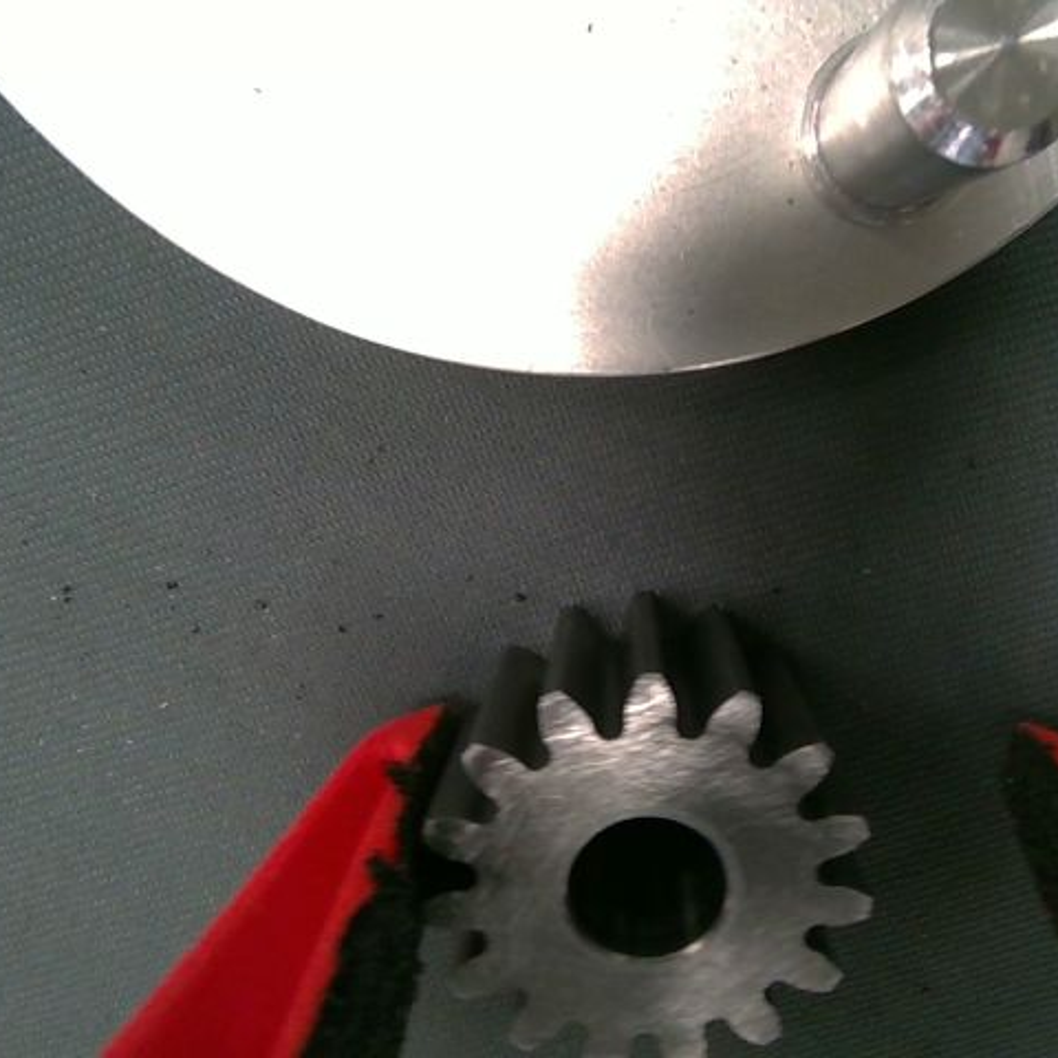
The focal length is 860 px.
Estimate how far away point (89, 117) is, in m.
0.078
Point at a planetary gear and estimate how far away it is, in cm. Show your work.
Position in the image: (642, 869)
Endpoints: (426, 834), (862, 820)
Span in the image = √((862 − 426)² + (834 − 820)²) = 436 px
True span ≈ 4.0 cm
Depth = focal length × true span ÷ span in the image = 860 × 4.0 ÷ 436 = 7.9 cm
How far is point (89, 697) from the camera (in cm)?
9.7
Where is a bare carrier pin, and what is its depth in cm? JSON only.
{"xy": [955, 95], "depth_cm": 5.7}
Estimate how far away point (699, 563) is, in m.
0.096
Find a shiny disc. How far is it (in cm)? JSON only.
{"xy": [486, 179], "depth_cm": 8.0}
